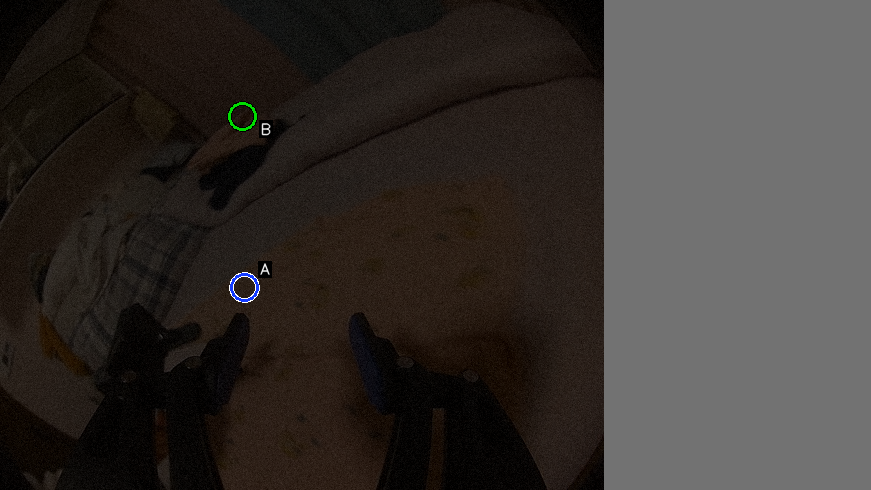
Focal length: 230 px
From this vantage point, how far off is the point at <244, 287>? That's 40.5 cm.
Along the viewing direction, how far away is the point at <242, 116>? Maybe 59.4 cm.
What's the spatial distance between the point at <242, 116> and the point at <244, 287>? Just about 51.9 cm.
